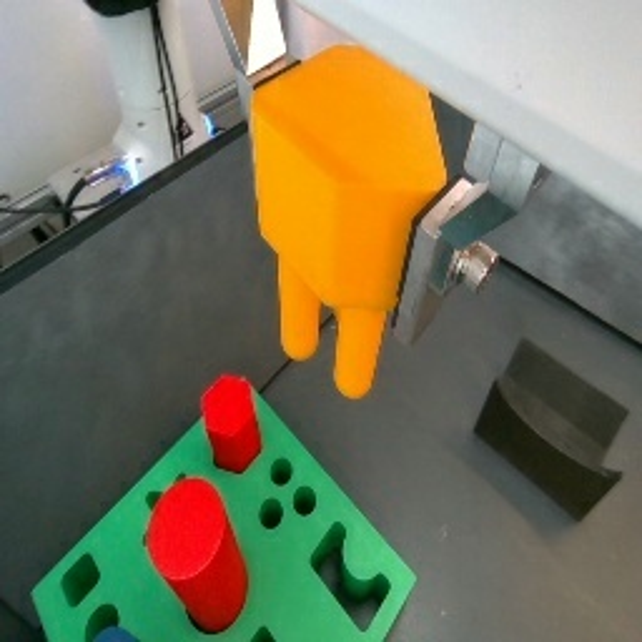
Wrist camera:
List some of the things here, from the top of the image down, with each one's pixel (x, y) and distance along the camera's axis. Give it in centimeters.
red hexagonal peg: [229, 415], 35.1 cm
black curved block: [550, 422], 44.4 cm
red cylinder: [194, 547], 24.3 cm
green peg board: [319, 570], 37.3 cm

